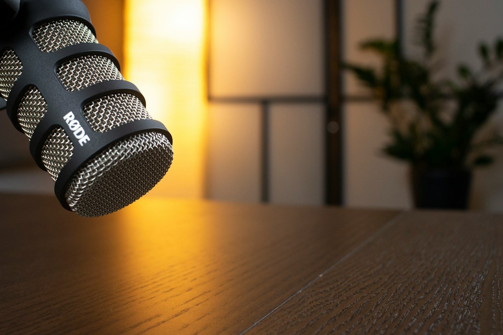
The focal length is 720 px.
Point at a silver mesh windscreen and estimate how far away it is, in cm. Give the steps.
Pixel: (101, 115)
Edge pixels: (65, 20), (126, 204)
Apparent span = √((126 − 65)² + (204 − 20)²) = 194 px
Actual span ≈ 9.4 cm
Depth = focal length × actual span / apparent span = 720 × 9.4 / 194 = 34.9 cm
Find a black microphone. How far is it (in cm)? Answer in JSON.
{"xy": [60, 84], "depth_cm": 34.4}
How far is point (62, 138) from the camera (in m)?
0.344
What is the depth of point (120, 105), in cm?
34.6
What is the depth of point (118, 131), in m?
0.341
